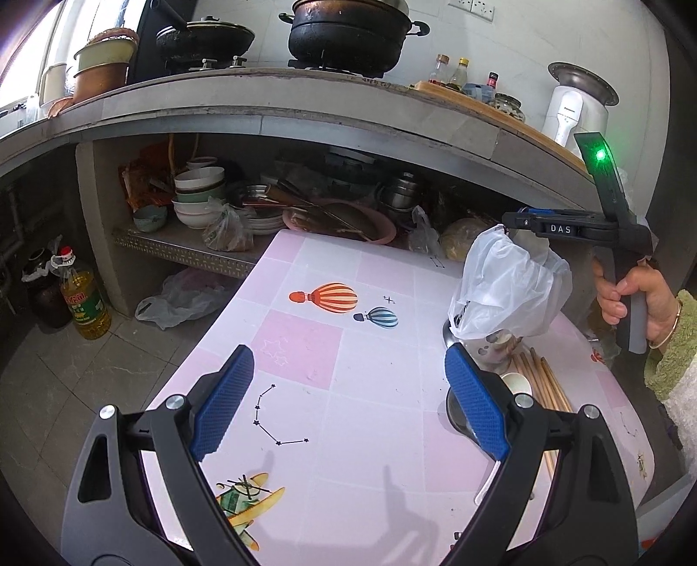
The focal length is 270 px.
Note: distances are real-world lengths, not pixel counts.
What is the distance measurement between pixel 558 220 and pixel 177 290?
108.5 cm

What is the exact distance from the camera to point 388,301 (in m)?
0.39

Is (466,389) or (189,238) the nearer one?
(466,389)

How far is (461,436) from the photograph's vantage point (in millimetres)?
228

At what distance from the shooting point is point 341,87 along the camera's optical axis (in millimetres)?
308

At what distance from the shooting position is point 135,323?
744 mm

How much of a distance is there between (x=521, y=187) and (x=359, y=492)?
0.50 meters

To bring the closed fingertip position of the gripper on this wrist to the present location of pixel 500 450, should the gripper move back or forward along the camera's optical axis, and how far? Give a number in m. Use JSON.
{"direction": "back", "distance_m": 0.073}

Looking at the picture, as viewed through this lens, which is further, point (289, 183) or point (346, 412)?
point (289, 183)

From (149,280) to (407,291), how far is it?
0.96 meters

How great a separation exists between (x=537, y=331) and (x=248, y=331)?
34.7 centimetres

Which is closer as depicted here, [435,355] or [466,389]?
[466,389]

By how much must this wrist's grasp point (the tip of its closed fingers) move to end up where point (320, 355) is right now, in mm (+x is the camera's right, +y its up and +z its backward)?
(-33, -53, -160)

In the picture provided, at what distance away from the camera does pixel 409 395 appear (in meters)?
0.27

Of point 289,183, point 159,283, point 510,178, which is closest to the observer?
point 510,178

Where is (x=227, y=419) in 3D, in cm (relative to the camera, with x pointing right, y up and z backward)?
(-4.4, -5.1, -8.0)

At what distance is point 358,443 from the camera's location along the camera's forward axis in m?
0.21

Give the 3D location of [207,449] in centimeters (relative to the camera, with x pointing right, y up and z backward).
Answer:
(-4.4, -5.3, -6.0)

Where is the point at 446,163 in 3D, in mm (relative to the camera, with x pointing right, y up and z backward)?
(157, 186, -390)

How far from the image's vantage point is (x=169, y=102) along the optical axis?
0.32m

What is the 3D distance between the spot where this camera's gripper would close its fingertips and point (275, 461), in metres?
0.14

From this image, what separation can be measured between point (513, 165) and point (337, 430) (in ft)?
1.41

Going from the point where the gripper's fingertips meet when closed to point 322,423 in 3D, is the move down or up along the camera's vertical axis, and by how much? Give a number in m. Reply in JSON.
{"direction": "down", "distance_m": 0.101}

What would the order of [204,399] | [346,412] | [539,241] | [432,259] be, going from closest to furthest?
[204,399] → [346,412] → [539,241] → [432,259]

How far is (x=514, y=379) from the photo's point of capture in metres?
0.28

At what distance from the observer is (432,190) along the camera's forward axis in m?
0.83

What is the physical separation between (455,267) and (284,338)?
0.38m
